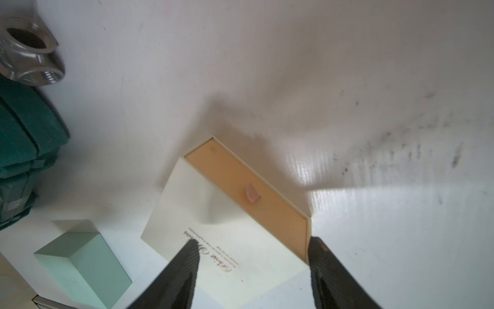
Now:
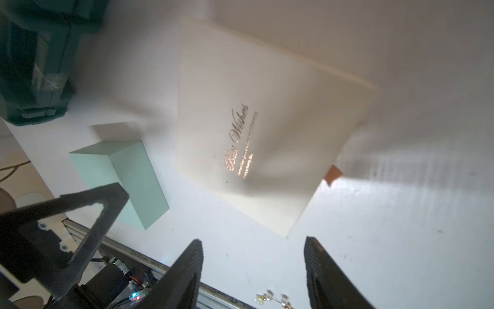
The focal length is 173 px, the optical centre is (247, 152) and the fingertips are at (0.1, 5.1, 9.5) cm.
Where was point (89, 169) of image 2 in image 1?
[54, 266]
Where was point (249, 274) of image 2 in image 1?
out of view
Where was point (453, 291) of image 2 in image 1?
out of view
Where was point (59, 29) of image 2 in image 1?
[20, 180]
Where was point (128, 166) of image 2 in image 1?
[88, 259]
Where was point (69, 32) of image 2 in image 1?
[28, 178]
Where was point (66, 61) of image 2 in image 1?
[26, 190]
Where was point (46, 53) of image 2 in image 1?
[9, 193]
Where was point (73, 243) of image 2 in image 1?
out of view
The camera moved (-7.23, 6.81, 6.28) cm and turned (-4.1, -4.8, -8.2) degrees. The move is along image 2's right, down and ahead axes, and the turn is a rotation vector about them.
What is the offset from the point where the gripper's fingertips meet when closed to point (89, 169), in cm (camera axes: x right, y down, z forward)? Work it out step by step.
Match in image 1: (54, 266)
Lens distortion: small, but non-square pixels can throw off triangulation
Estimated depth ≈ 20.2 cm
Right of the camera ≈ -18.5 cm
Down from the camera ≈ 1.8 cm
From the fingertips = (right, down, depth) - fingertips = (-18.5, 1.8, 20.2) - (0.1, 5.1, 9.5) = (-18.6, -3.3, 10.7) cm
Between the fingers? no
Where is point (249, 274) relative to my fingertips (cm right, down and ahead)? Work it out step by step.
Match in image 1: out of view, so can't triangulate
Estimated depth ≈ 19.6 cm
Right of the camera ≈ 0.3 cm
Down from the camera ≈ 12.9 cm
From the fingertips = (right, down, depth) - fingertips = (0.3, 12.9, 19.6) - (0.1, 5.1, 9.5) = (0.2, 7.8, 10.1) cm
Between the fingers? no
